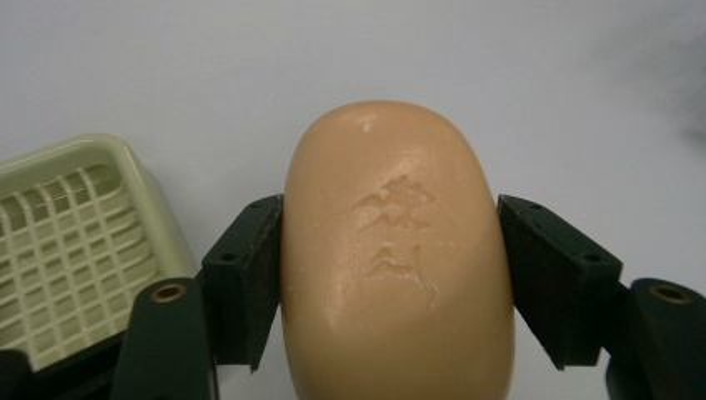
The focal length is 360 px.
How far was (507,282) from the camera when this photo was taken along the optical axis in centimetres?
8.4

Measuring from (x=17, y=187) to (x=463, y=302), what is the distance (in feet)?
0.64

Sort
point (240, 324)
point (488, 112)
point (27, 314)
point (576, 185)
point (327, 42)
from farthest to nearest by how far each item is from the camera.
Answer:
1. point (327, 42)
2. point (488, 112)
3. point (576, 185)
4. point (27, 314)
5. point (240, 324)

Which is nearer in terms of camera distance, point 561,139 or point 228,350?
point 228,350

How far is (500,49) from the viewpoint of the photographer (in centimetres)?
27.3

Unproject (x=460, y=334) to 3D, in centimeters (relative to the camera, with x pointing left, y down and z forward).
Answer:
(-2.2, 2.7, 7.3)

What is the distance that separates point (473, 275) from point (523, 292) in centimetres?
1.5

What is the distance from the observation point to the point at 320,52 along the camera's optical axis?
0.26 metres

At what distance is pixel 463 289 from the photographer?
76mm

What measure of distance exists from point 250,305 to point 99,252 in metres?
0.12

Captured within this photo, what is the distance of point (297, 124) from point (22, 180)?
134 millimetres

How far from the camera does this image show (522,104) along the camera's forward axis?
0.24m

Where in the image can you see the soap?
[395,257]

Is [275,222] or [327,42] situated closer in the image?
[275,222]

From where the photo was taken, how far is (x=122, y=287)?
14.8 cm

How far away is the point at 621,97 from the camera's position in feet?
0.83

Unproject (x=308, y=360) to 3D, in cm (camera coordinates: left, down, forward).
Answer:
(0.9, 3.3, 7.4)

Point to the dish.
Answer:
[74,242]

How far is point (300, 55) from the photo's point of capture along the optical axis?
0.832ft
